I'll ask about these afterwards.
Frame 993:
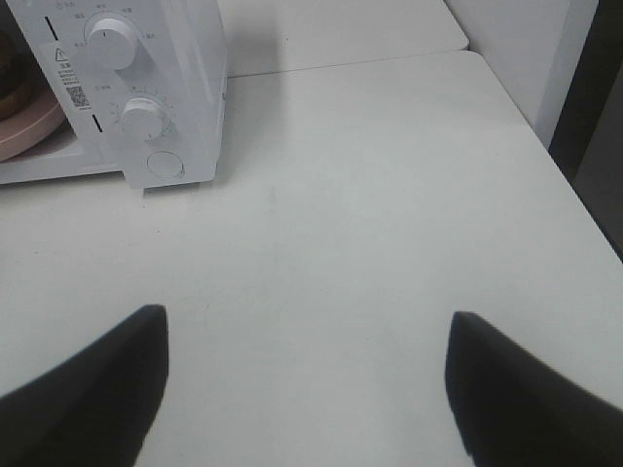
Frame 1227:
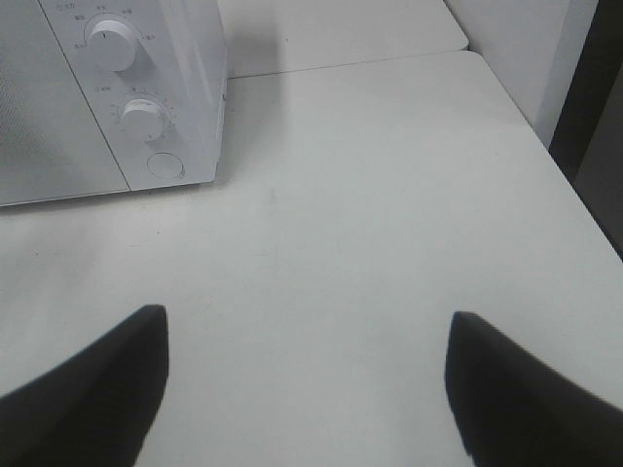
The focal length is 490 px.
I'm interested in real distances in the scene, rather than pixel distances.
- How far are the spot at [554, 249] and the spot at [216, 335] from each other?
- approx. 31.0 centimetres
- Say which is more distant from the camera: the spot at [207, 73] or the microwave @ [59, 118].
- the spot at [207, 73]
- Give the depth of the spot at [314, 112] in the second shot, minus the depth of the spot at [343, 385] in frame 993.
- 24.4 centimetres
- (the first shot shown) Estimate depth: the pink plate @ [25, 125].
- approx. 51.5 centimetres
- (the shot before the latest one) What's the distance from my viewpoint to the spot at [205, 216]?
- approx. 51.0 centimetres
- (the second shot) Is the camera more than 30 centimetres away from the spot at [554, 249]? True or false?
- true
